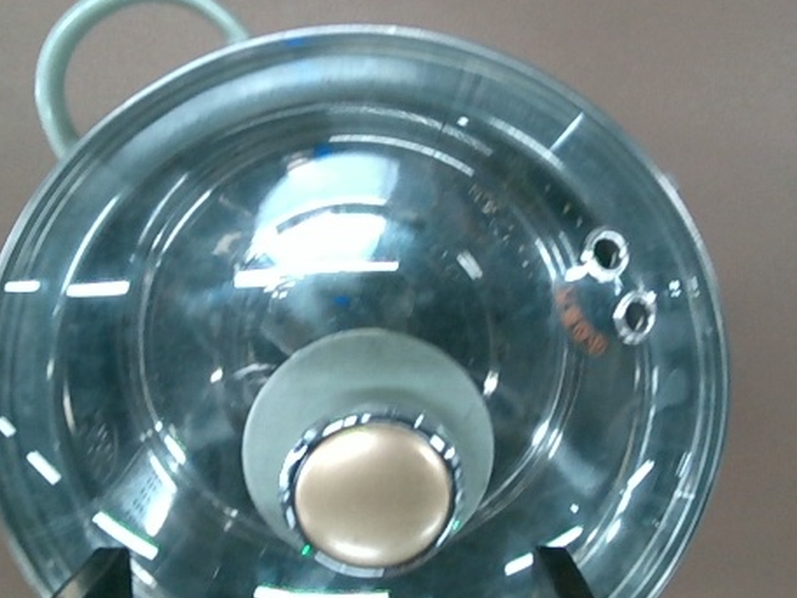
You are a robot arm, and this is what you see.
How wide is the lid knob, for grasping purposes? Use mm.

38 mm or so.

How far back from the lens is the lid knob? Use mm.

164 mm from the camera.

